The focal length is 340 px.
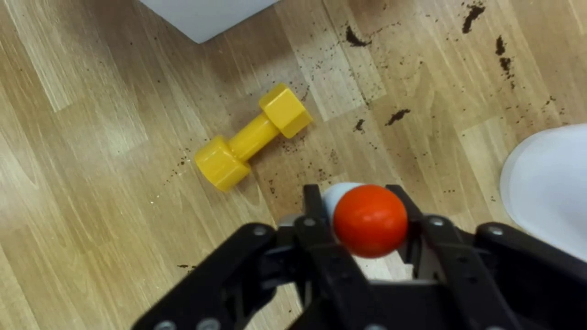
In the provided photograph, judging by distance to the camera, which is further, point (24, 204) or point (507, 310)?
point (24, 204)

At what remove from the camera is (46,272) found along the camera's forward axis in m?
0.236

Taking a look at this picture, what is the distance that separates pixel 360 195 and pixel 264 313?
0.128 metres

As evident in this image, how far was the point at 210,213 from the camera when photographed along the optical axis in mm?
220

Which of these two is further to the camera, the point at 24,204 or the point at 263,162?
the point at 24,204

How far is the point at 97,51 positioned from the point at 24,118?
7.0 centimetres

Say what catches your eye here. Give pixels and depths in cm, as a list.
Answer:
- bottle [370, 221]: 13.2 cm
- table [114, 229]: 22.8 cm
- white round container [550, 184]: 15.5 cm

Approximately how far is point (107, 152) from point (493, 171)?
244 mm

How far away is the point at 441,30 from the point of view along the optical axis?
19.6 cm

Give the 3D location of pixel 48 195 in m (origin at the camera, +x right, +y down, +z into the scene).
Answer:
(-0.168, 0.020, 0.231)

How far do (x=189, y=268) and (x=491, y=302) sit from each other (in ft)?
0.626

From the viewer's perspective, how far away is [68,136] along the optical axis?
226 millimetres

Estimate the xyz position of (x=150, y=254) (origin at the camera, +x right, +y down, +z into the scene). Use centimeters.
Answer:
(-9.7, 5.9, 22.7)

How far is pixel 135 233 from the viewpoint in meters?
0.227

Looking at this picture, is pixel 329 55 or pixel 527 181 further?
pixel 329 55

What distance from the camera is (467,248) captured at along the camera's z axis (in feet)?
0.336

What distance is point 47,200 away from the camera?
232 millimetres

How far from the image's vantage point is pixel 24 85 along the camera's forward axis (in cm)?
22.6
